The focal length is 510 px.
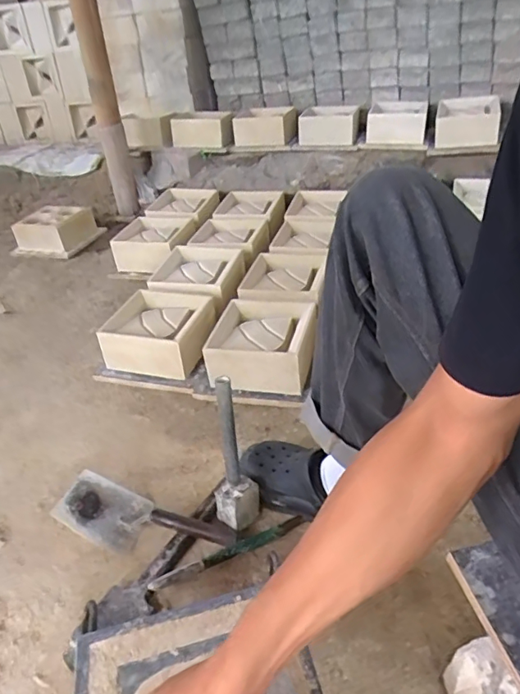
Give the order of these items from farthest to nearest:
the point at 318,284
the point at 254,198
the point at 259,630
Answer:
the point at 254,198 → the point at 318,284 → the point at 259,630

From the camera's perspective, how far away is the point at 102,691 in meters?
0.494

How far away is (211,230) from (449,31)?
128.1cm

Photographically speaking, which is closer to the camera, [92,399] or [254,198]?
[92,399]

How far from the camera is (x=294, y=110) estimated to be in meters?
2.213

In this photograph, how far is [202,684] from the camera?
1.190ft

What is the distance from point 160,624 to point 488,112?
2.002m

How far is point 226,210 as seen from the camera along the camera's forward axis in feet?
5.858

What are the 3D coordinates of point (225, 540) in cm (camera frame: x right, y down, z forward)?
(-5.1, 29.1, 76.6)

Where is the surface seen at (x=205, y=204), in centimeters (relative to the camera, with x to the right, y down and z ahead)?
(-19.8, -51.7, 185.0)

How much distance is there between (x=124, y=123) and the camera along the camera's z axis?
2.029 m

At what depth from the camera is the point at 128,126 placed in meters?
2.068

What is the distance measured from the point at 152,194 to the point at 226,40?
35.46 inches

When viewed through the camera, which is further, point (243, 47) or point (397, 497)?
point (243, 47)

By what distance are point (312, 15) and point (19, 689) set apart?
2478mm

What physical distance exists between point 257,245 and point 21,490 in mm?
968

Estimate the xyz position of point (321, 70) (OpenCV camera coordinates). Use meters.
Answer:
(0.265, -1.197, 2.208)

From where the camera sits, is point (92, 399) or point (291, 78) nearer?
point (92, 399)

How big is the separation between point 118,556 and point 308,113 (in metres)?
1.958

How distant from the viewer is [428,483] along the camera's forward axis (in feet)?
1.202

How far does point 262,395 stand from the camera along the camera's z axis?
1.068 m

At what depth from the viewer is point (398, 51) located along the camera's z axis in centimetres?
207.2

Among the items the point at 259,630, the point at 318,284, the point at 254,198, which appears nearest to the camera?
the point at 259,630
